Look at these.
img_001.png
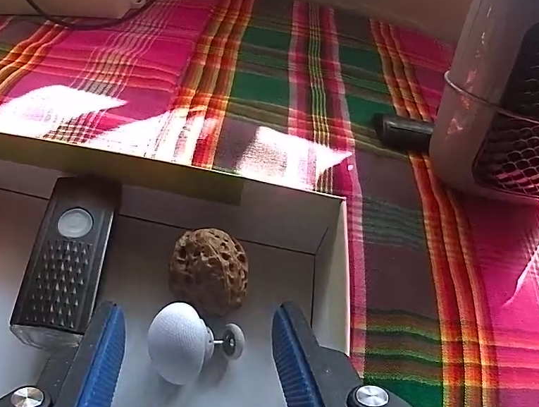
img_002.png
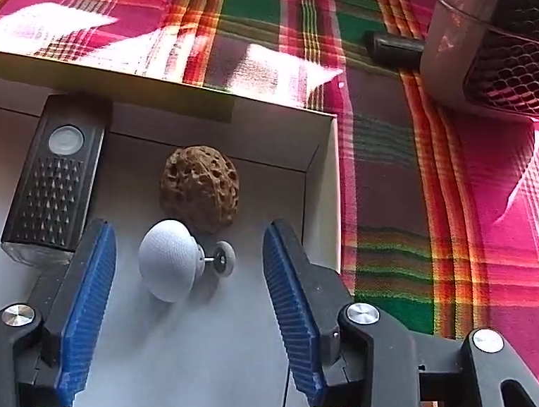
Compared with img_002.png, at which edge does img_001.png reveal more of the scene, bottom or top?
top
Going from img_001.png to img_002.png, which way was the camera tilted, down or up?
down
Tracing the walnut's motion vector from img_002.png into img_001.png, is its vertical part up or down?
down
